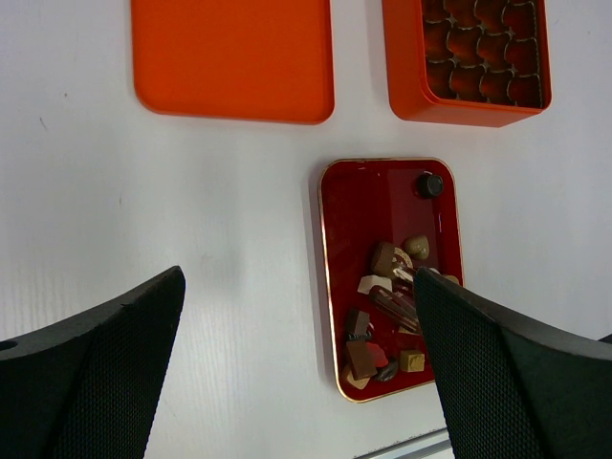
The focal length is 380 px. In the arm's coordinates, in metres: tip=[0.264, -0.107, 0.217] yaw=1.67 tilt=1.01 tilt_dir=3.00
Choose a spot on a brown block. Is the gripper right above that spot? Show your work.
Brown block: at (411, 359)
Where the gripper would land: (218, 271)
Offset right in the image ≈ 0.199 m
Offset up in the image ≈ -0.093 m
Image right, in the arm's axes = (cos(yaw), sin(yaw)) = (cos(1.67), sin(1.67)) = (-0.099, 0.995)
Image up, in the arm's axes = (-sin(yaw), cos(yaw)) = (-0.995, -0.099)
Move = offset right × image right + offset up × image up = 0.199 × (-0.099, 0.995) + (-0.093) × (-0.995, -0.099) = (0.073, 0.207) m
Goal = tip + move = (0.264, -0.107) + (0.073, 0.207) = (0.337, 0.100) m
Distance to move = √(0.073² + 0.207²) = 0.219 m
Lined up (within 0.02 m)? 0.219 ≥ 0.02, so no
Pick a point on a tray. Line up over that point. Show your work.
Tray: at (247, 59)
Where the gripper would land: (218, 271)
Offset right in the image ≈ 0.021 m
Offset up in the image ≈ 0.198 m
Image right, in the arm's axes = (cos(yaw), sin(yaw)) = (cos(1.67), sin(1.67)) = (-0.099, 0.995)
Image up, in the arm's axes = (-sin(yaw), cos(yaw)) = (-0.995, -0.099)
Move = offset right × image right + offset up × image up = 0.021 × (-0.099, 0.995) + 0.198 × (-0.995, -0.099) = (-0.199, 0.001) m
Goal = tip + move = (0.264, -0.107) + (-0.199, 0.001) = (0.065, -0.106) m
Distance to move = √((-0.199)² + 0.001²) = 0.199 m
Lined up before moving (within 0.02 m)? 0.199 ≥ 0.02, so no
